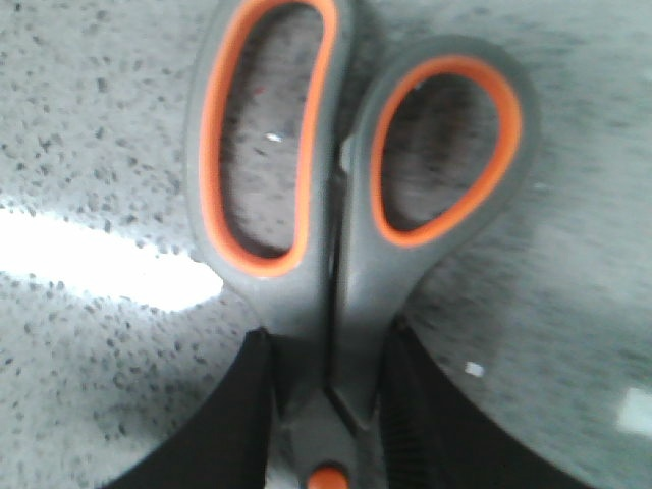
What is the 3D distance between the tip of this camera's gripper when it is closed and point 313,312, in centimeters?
1.4

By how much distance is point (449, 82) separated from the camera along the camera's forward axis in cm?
12.8

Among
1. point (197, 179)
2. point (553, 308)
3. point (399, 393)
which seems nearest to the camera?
point (399, 393)

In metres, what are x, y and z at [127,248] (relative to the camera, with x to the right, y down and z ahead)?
(-0.050, 0.004, 0.125)

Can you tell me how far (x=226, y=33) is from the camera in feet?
0.39

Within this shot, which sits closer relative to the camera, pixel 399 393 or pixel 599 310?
pixel 399 393

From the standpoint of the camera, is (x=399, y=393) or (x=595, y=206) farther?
(x=595, y=206)

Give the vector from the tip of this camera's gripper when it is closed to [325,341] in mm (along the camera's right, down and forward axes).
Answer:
(-2, -5, 5)

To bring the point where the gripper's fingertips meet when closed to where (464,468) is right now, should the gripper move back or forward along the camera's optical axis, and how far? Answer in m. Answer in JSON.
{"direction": "back", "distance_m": 0.053}

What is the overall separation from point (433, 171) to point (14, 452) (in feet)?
0.42

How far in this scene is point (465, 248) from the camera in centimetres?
13.2

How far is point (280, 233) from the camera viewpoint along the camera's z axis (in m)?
0.13

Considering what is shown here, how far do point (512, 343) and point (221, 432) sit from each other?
0.295ft

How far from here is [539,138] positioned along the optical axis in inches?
5.09

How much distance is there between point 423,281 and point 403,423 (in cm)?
5.2

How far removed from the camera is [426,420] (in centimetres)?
7.7

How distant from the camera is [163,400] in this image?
129mm

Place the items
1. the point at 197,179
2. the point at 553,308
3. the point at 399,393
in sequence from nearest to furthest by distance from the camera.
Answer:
the point at 399,393
the point at 197,179
the point at 553,308

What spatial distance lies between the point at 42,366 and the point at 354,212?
8.7cm

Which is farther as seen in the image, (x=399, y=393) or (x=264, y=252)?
(x=264, y=252)

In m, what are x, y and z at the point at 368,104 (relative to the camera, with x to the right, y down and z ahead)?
(0.009, -0.031, 0.121)

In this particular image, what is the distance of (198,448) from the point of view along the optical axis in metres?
0.07

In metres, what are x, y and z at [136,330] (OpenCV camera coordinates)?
(-0.049, 0.025, 0.127)

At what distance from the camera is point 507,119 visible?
12.7 centimetres

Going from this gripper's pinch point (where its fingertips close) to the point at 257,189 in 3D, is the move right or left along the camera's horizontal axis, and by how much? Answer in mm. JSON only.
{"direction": "left", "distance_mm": 19}

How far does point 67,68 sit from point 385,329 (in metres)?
0.10

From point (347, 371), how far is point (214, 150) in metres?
0.06
